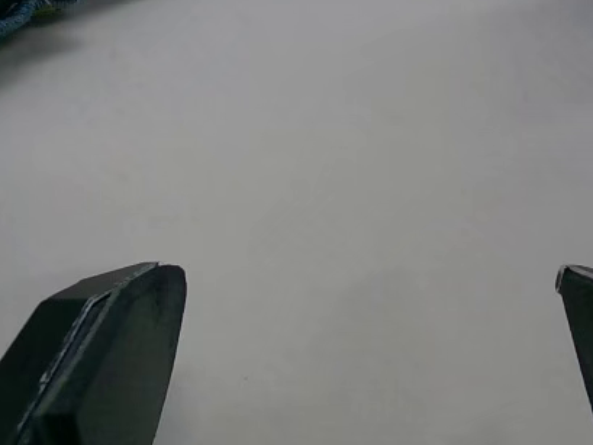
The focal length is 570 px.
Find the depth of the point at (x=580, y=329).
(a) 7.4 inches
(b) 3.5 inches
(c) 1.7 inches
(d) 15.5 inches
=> (b) 3.5 inches
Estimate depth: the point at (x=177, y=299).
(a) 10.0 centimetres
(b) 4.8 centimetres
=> (a) 10.0 centimetres
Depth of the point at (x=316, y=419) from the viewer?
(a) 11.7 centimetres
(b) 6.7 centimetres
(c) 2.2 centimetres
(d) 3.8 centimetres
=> (a) 11.7 centimetres
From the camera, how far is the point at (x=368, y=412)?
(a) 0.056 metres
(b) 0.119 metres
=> (b) 0.119 metres
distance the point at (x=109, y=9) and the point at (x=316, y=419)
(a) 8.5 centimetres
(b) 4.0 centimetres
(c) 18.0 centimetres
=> (c) 18.0 centimetres
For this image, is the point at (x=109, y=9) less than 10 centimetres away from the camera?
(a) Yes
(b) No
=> (b) No
